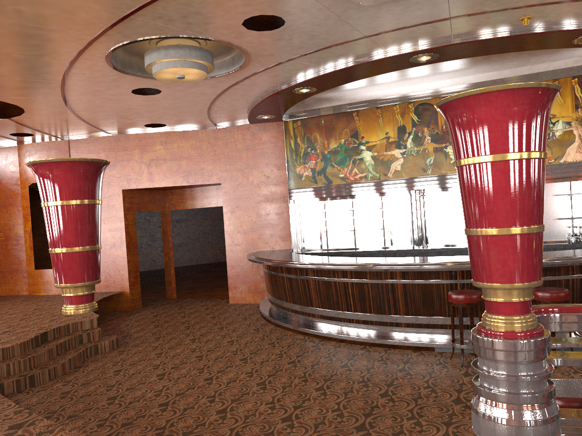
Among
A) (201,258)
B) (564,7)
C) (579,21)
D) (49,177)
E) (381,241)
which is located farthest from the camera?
(201,258)

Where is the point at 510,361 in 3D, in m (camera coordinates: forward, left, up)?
(1.57, -0.68, -0.43)

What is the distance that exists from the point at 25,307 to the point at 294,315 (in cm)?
481

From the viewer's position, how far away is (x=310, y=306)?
23.5 ft

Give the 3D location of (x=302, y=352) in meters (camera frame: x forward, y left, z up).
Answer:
(6.19, -0.14, -1.57)

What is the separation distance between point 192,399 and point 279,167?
582 centimetres

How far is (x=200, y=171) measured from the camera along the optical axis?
10189 millimetres

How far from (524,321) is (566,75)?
7.57 metres

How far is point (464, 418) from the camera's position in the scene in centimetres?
396

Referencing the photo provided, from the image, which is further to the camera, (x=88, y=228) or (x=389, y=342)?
(x=389, y=342)

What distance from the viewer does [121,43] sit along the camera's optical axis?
527 centimetres

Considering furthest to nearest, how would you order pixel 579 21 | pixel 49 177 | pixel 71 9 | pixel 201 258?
pixel 201 258 > pixel 579 21 > pixel 71 9 > pixel 49 177

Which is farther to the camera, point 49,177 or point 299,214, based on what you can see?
point 299,214

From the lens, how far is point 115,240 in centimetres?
1019

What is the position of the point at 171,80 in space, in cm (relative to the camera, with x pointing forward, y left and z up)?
(615, 146, 177)

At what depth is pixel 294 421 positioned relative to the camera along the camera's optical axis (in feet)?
13.6

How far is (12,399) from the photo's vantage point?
5.15 meters

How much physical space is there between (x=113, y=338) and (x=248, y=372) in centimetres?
257

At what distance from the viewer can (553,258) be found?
214 inches

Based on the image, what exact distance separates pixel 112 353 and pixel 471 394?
463 centimetres

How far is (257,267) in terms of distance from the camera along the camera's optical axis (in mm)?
9942

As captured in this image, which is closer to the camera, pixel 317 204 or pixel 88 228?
pixel 88 228

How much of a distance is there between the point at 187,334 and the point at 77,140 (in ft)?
16.9
